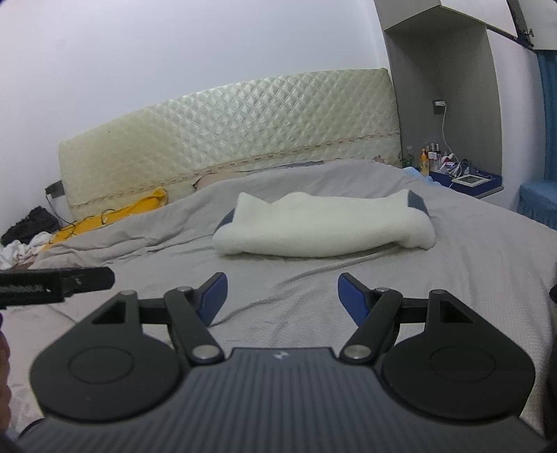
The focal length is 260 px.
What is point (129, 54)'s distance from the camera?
0.928 m

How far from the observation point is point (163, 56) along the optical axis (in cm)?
97.7

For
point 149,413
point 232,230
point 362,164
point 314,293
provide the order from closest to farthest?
point 149,413
point 314,293
point 232,230
point 362,164

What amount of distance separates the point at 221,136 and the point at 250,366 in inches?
44.48

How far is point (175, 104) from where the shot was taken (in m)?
1.005

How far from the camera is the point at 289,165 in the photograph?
1139 mm

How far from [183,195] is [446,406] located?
1165mm

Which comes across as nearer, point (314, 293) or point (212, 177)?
point (314, 293)

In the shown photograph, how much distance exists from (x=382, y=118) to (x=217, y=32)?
0.961 meters

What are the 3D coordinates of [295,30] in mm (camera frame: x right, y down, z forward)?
(55, -957, 1067)

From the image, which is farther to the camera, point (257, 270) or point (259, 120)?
point (259, 120)

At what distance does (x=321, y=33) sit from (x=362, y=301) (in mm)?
1426

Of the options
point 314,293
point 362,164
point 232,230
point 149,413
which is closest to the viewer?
point 149,413

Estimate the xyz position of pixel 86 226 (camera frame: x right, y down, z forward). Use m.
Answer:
(-0.878, 0.046, 0.883)

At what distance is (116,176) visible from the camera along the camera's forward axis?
39.21 inches

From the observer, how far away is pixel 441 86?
47.84 inches

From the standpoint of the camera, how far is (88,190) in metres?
0.968

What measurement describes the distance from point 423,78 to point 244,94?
1.054 m

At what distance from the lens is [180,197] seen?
1082 mm

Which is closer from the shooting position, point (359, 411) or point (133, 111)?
point (359, 411)

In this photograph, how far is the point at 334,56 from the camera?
3.761 feet

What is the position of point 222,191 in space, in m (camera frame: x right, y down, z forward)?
(-0.203, -0.080, 0.818)

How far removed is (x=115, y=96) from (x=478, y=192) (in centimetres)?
178.5
